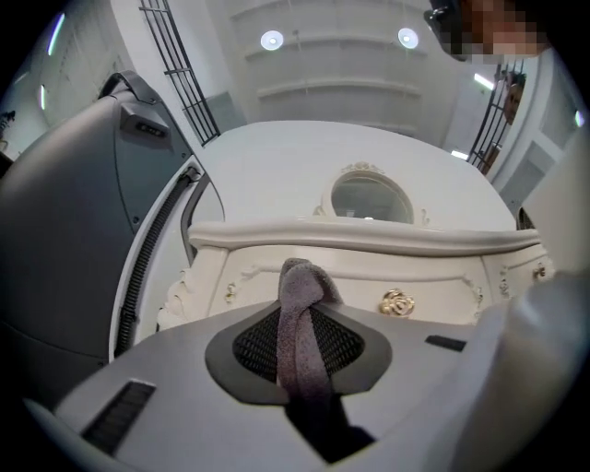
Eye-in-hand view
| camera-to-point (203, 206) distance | 40.4 centimetres |
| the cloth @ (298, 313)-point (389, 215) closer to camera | the cloth @ (298, 313) |
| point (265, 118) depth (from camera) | 275.0 centimetres |
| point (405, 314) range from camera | 8.7 centimetres |
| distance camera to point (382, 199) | 75.6 centimetres |
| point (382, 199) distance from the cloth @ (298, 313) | 89.6 centimetres |
